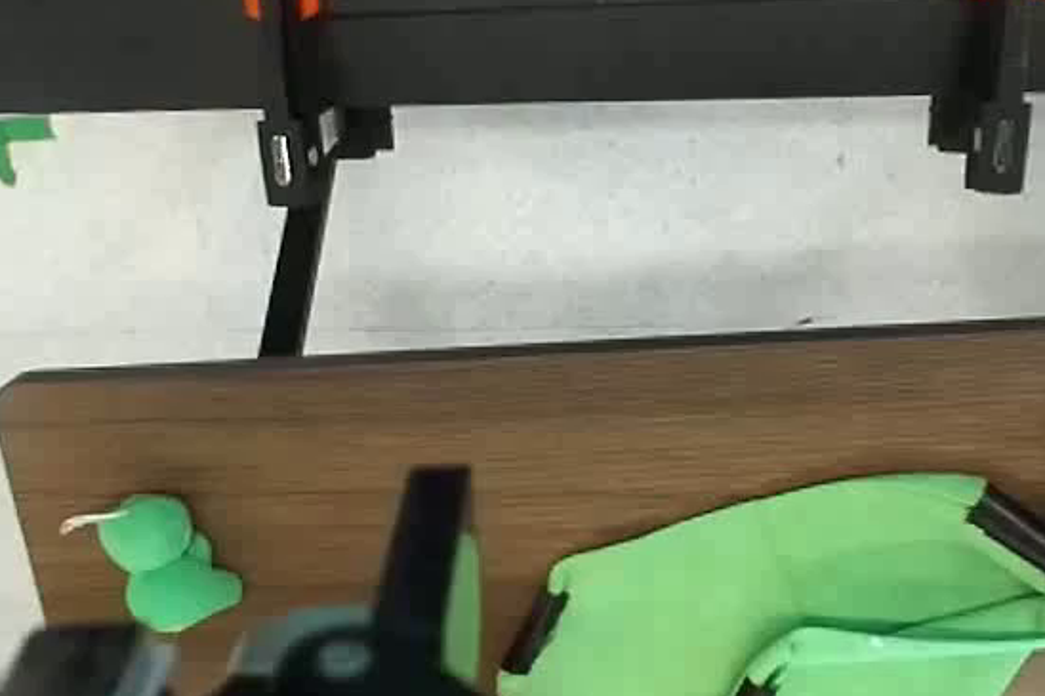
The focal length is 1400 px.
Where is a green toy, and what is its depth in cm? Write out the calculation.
Position in the image: (178, 588)
Endpoints: (117, 510), (207, 618)
Apparent size = √((207 − 117)² + (618 − 510)²) = 141 px
True size ≈ 6.2 cm
Distance from the camera = focal length × true size / apparent size = 1400 × 6.2 / 141 = 61.6 cm
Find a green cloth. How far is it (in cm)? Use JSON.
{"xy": [822, 592], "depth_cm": 61.9}
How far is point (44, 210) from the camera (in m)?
1.29
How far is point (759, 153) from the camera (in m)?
1.22
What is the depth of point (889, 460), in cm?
58.8
